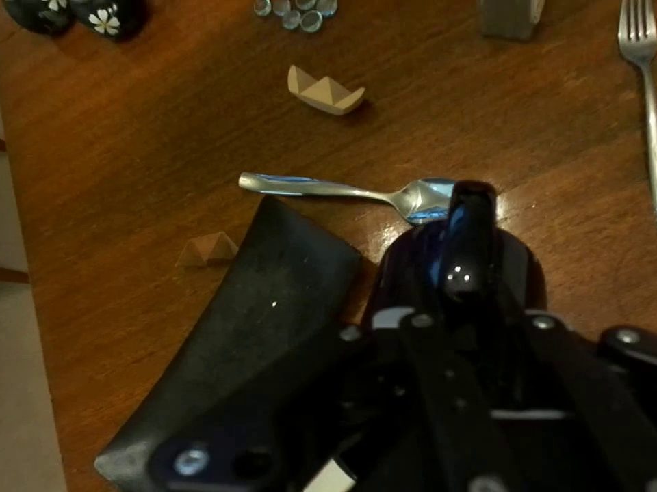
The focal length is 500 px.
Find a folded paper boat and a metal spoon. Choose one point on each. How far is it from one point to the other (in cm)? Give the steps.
Folded paper boat: at (326, 91), depth ≈ 41.5 cm
Metal spoon: at (328, 188), depth ≈ 41.3 cm
Gap across the image ≈ 8.0 cm
Depth gap = 41.5 - 41.3 = 0.2 cm
Total distance = √(gap across the image² + depth gap²) = √(8.0² + 0.2²) = 8.0 cm
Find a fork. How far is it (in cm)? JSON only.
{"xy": [654, 130], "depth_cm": 34.9}
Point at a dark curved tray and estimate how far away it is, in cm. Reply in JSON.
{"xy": [259, 293], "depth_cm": 39.3}
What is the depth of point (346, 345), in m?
0.114
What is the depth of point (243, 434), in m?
0.087
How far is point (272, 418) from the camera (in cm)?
9.1
